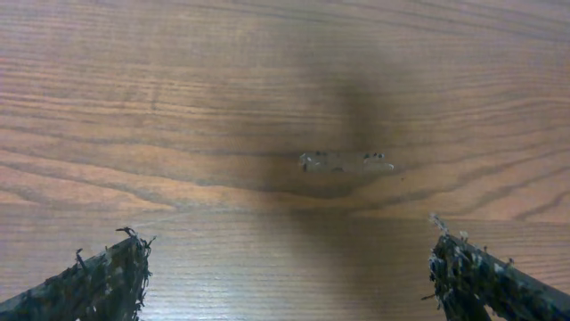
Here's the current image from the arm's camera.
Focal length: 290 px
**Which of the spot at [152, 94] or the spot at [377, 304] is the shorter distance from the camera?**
spot at [377, 304]

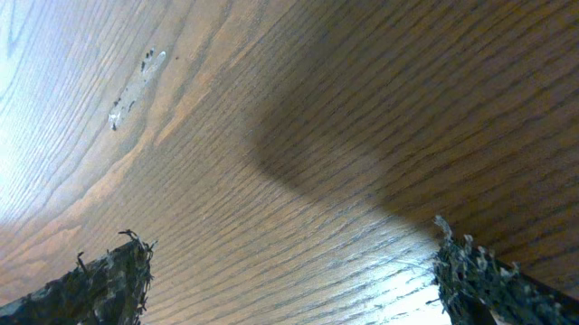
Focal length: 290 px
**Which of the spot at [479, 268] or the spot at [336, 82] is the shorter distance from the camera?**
spot at [479, 268]

